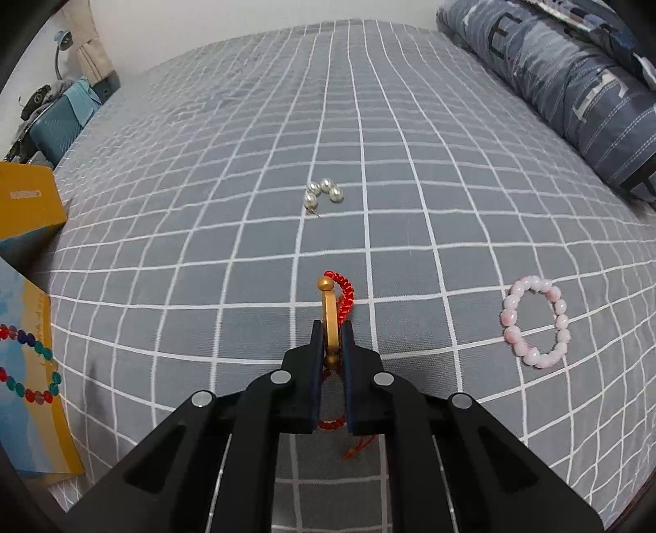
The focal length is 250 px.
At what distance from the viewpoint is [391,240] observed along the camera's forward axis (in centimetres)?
17.9

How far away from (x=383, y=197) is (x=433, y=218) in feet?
0.15

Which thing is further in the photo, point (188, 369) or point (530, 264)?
point (530, 264)

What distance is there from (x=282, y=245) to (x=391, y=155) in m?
0.15

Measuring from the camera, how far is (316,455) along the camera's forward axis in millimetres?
109

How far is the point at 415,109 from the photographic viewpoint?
310 mm

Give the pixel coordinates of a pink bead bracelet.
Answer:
(535,325)

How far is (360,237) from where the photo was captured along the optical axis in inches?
7.14

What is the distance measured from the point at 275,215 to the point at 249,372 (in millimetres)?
122

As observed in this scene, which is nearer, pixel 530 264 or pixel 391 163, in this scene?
pixel 530 264

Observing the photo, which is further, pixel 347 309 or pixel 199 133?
pixel 199 133

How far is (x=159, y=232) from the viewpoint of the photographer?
0.20 meters

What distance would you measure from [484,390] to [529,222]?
0.525ft

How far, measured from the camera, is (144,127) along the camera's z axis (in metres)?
0.38

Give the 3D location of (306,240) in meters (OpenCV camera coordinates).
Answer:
(-0.021, -0.019, 0.182)

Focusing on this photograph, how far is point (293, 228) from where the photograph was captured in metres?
0.19

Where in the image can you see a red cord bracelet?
(347,293)

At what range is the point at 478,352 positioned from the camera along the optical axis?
0.13 metres

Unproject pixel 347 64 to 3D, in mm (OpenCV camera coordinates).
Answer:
(27, -461, 439)
